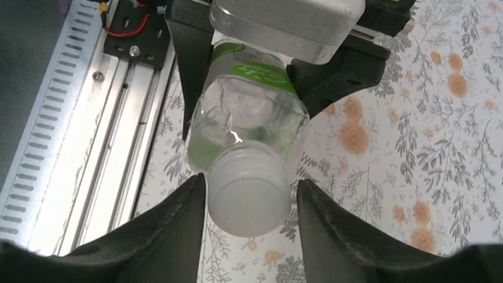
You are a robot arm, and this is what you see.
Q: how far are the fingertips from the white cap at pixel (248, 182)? It's 0.4 inches.
